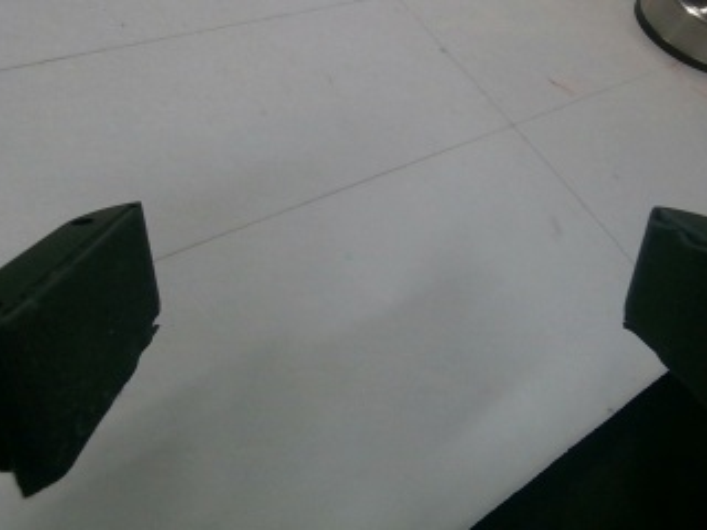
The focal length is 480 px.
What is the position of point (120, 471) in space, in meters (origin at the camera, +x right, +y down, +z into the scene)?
(-0.055, 0.049, 0.114)

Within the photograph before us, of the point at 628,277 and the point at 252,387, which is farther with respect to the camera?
the point at 628,277

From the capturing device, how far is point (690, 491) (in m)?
0.14

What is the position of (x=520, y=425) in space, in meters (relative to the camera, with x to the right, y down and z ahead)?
(0.048, 0.046, 0.138)

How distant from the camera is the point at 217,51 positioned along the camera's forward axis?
0.623 feet

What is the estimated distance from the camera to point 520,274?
16.4 centimetres

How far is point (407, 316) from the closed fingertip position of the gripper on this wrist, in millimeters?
47

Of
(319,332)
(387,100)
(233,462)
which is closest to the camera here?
(233,462)

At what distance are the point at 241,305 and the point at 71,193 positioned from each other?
0.06 meters

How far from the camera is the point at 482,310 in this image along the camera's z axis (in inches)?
6.07

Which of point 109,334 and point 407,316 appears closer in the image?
point 109,334

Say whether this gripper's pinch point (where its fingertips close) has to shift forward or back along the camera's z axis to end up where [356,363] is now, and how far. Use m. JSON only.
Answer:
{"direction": "forward", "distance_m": 0.030}

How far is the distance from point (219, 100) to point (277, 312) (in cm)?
8.7

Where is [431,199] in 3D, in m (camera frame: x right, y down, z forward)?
(0.028, -0.024, 0.173)

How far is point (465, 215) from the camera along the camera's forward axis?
172 millimetres

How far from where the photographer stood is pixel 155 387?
125 millimetres

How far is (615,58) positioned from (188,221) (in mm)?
224

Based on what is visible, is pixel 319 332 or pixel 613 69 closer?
pixel 319 332

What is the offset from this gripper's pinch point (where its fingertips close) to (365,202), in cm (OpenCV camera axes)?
(-0.2, -1.7, 5.9)

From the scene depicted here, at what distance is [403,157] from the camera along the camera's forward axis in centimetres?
18.0

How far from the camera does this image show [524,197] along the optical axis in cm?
18.2

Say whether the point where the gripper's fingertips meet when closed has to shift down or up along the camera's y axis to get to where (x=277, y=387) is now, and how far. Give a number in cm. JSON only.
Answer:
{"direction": "down", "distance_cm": 3.8}

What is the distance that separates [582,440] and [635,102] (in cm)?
16.8

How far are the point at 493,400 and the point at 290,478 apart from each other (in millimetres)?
62

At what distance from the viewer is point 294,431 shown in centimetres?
12.6

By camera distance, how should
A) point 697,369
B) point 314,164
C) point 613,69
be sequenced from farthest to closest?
point 613,69
point 314,164
point 697,369

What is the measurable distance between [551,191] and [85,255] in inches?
6.57
